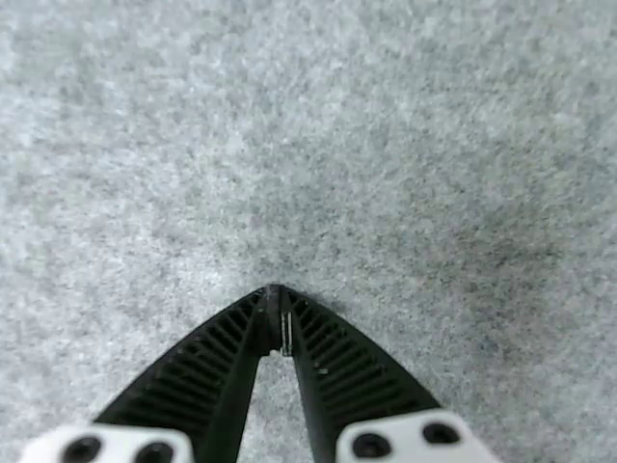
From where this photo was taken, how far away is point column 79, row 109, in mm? 101 mm.
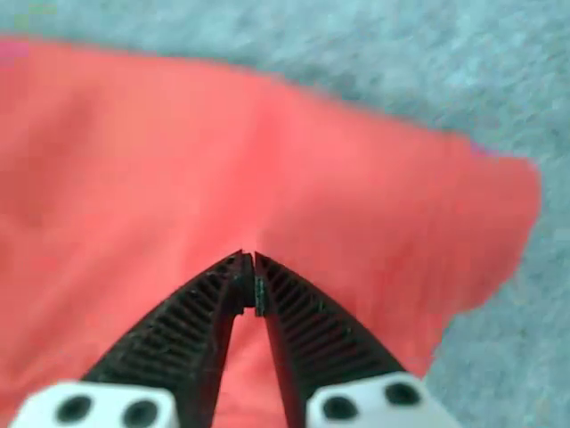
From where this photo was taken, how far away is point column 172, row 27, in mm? 138 mm.
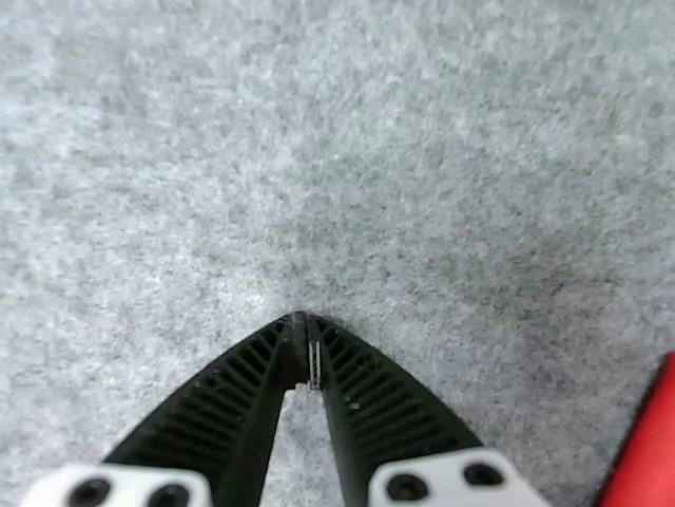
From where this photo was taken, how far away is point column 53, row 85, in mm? 103 mm.
